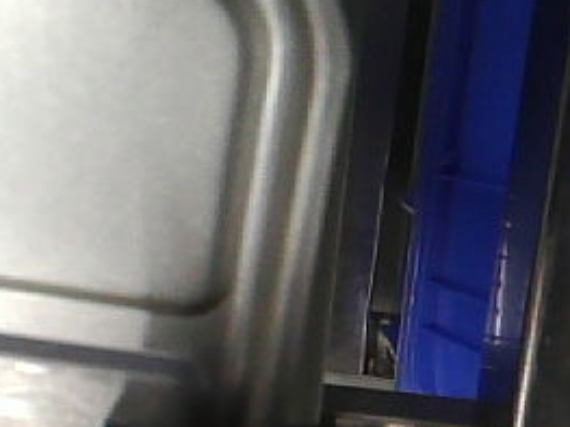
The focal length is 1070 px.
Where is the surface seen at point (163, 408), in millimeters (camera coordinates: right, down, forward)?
(-14, 22, 119)

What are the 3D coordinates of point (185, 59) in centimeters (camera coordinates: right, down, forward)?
(-1.1, -1.6, 11.3)

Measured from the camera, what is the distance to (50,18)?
113 mm

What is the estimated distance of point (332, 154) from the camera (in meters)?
0.114

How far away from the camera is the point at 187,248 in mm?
119

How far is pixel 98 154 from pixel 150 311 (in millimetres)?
19

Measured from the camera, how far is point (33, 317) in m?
0.121

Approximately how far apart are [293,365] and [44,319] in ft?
0.095

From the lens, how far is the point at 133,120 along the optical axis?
4.55 inches

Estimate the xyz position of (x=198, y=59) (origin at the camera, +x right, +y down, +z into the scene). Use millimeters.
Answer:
(-9, -16, 113)

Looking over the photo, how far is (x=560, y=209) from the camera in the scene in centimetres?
24.8

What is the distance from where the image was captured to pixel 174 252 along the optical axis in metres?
0.119

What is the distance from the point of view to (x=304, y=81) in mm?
111

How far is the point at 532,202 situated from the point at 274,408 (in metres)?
0.152

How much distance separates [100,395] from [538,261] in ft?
0.494

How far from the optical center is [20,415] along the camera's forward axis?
0.124 m

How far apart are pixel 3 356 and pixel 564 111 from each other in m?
0.164
